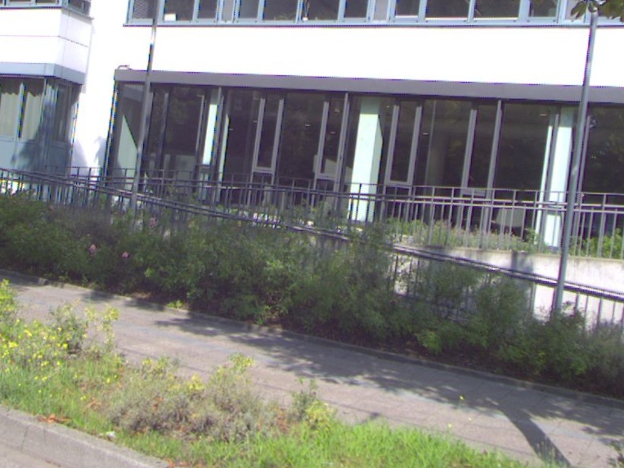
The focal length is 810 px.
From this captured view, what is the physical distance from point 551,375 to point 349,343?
216 cm

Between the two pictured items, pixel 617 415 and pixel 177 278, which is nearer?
pixel 617 415

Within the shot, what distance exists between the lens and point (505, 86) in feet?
54.4

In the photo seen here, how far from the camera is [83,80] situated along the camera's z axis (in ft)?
67.6

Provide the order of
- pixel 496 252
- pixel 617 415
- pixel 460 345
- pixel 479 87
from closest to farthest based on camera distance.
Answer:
pixel 617 415 < pixel 460 345 < pixel 496 252 < pixel 479 87

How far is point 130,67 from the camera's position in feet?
68.3

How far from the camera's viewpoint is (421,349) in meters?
9.23

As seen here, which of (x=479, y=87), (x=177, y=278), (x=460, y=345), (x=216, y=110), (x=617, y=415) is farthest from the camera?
(x=216, y=110)

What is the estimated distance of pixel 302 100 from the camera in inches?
874

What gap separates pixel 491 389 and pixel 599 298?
444cm

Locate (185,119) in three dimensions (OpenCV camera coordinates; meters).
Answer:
(-3.86, -3.35, 24.17)

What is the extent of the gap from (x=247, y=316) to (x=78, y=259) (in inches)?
113

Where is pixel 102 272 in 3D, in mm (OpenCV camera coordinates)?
(-2991, 539, 11270)

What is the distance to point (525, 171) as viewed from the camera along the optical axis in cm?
3204

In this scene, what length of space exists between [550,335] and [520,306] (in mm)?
437

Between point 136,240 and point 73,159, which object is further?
point 73,159

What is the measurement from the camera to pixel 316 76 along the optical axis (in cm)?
1833

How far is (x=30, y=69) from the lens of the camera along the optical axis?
2000cm

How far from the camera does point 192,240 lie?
11.3 m

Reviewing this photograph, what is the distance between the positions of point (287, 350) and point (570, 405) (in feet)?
9.25

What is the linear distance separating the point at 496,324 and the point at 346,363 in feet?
6.20

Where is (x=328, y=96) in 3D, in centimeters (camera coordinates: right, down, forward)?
(33, -301, 1838)

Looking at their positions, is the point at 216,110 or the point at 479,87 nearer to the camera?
the point at 479,87
